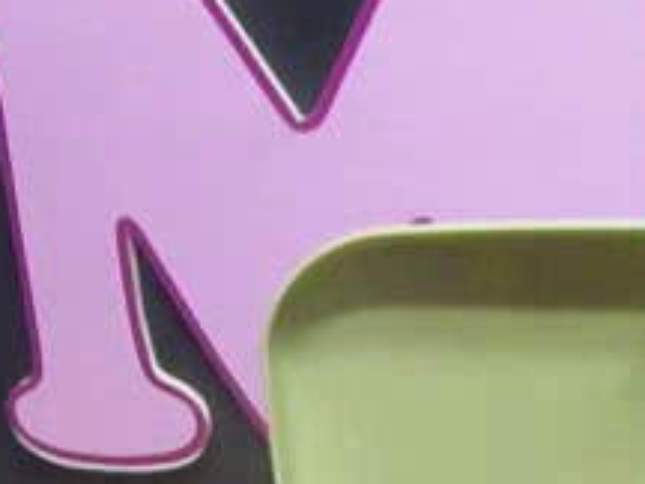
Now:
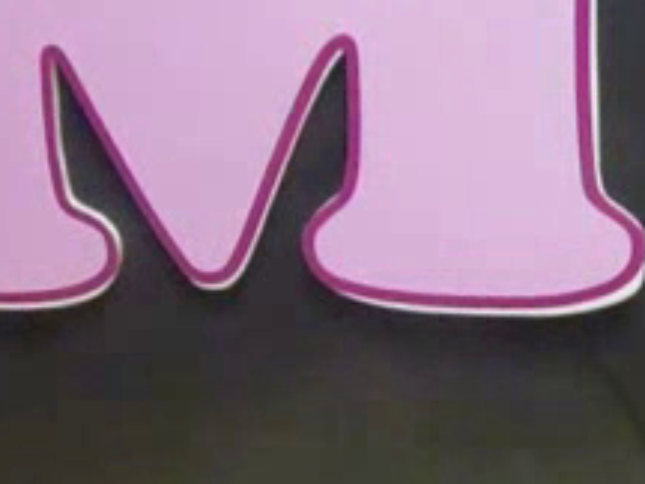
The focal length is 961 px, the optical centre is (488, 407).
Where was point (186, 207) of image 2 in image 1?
[272, 381]
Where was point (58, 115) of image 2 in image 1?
[138, 287]
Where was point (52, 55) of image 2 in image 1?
[127, 227]
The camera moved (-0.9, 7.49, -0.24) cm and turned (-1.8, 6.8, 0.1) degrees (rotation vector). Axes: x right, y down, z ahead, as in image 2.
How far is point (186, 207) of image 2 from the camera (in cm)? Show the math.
In image 1: (272, 381)
Lens distortion: too large to triangulate
Depth by eye ≈ 40.4 cm
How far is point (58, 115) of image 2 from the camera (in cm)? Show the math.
In image 1: (138, 287)
Lens distortion: too large to triangulate
Depth by eye ≈ 38.5 cm
